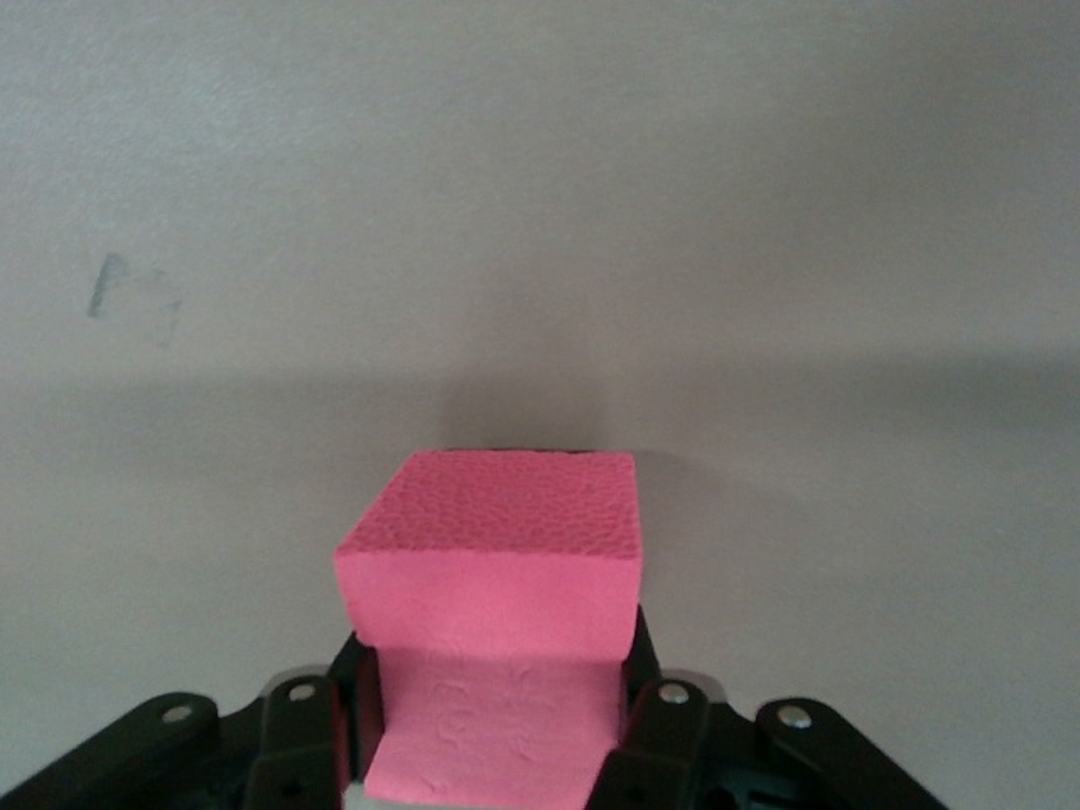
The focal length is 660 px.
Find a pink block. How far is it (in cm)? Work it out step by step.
Location: (490, 572)
Edges: (356, 629), (633, 629)
Apparent size = 633 - 356 = 277 px
True size ≈ 5.4 cm
Distance = focal length × true size / apparent size = 660 × 5.4 / 277 = 12.9 cm
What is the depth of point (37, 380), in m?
0.191
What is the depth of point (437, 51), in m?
0.163
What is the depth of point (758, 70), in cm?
16.1
